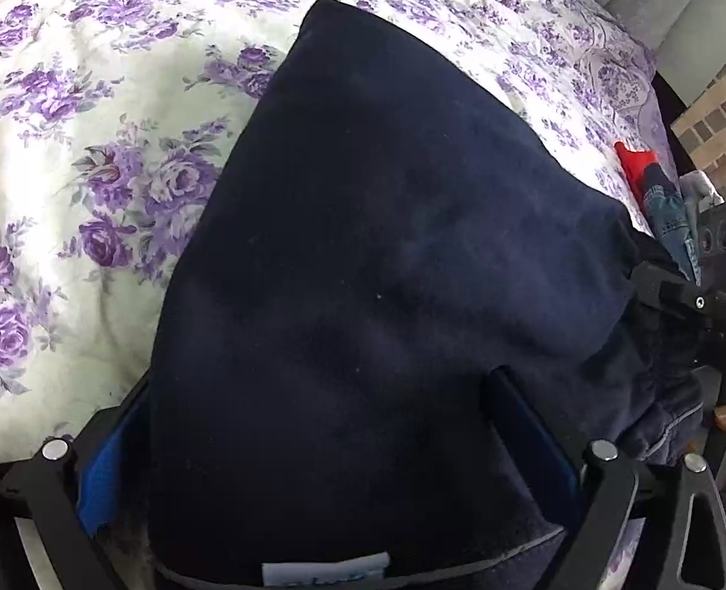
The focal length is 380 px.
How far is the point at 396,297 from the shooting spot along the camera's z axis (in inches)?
4.14

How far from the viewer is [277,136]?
0.350 feet

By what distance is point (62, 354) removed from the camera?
3.42 inches

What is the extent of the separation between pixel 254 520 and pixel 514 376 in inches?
3.17

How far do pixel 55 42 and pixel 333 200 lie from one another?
0.185 m

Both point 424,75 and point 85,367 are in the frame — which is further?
point 424,75

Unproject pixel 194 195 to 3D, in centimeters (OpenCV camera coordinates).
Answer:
(-6.2, -3.6, 12.6)

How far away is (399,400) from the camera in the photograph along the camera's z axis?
0.330ft

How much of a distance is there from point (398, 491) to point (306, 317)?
5.3cm

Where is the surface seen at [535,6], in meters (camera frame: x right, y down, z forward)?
(0.335, -0.516, 0.488)

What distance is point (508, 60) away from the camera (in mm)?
357

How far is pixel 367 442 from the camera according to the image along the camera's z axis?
0.307 feet

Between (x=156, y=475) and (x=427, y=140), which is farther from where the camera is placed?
(x=427, y=140)

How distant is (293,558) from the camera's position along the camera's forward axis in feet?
0.243

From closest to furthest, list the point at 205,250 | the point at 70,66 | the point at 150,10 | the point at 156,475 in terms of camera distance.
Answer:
the point at 156,475 → the point at 205,250 → the point at 70,66 → the point at 150,10

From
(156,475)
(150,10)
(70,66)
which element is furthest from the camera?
(150,10)

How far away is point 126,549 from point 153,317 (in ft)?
0.248

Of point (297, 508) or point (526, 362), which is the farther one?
point (526, 362)

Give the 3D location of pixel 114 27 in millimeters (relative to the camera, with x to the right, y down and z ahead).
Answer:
(-138, -150, 138)

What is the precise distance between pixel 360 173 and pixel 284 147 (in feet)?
0.081

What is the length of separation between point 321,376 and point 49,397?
0.083 metres

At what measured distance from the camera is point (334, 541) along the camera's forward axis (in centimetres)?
7.9

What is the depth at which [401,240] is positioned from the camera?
10.6 cm
